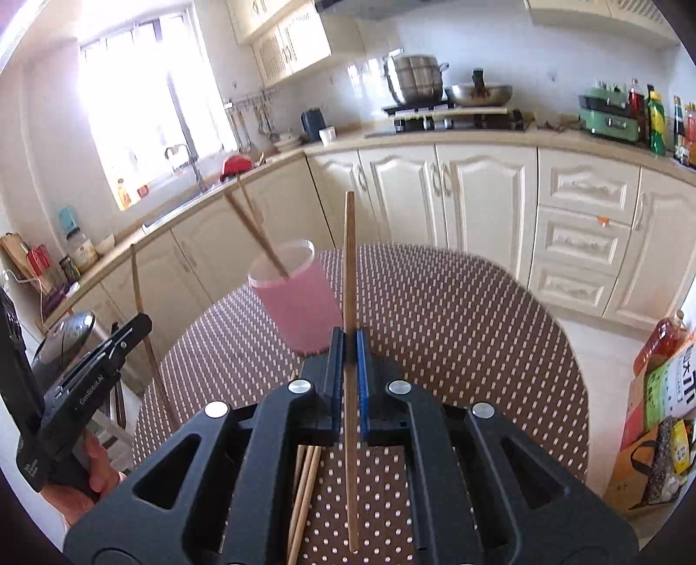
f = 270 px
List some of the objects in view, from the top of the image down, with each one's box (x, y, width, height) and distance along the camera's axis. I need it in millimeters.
frying pan: [444, 69, 69, 38], 815 mm
black gas stove: [365, 102, 163, 36], 990 mm
dark electric kettle: [301, 108, 25, 34], 1656 mm
white cup: [319, 126, 17, 20], 1490 mm
pink plastic cup: [248, 240, 95, 114], 282 mm

